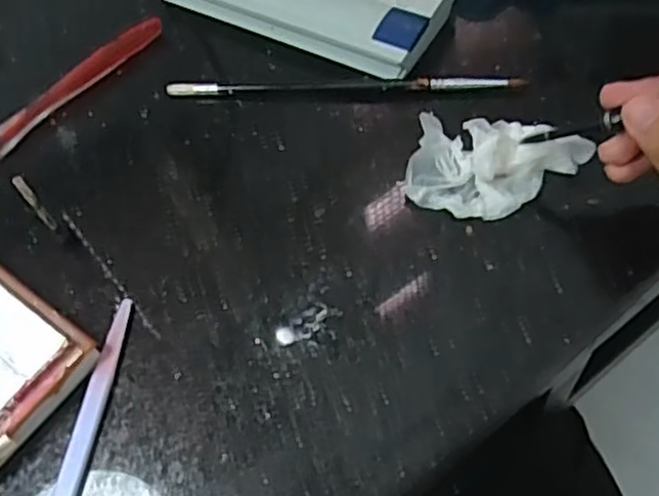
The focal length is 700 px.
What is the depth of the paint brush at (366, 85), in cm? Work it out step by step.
Edges: (164, 90), (527, 83)
True span across the view ≈ 18.7 cm
Span in the image = √((527 - 164)² + (90 - 83)²) = 363 px
Depth = focal length · true span / span in the image = 700 · 18.7 / 363 = 36.1 cm
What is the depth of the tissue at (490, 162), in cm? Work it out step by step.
Edges: (410, 156), (574, 174)
True span across the view ≈ 7.6 cm
Span in the image = √((574 - 410)² + (174 - 156)²) = 165 px
Depth = focal length · true span / span in the image = 700 · 7.6 / 165 = 32.2 cm
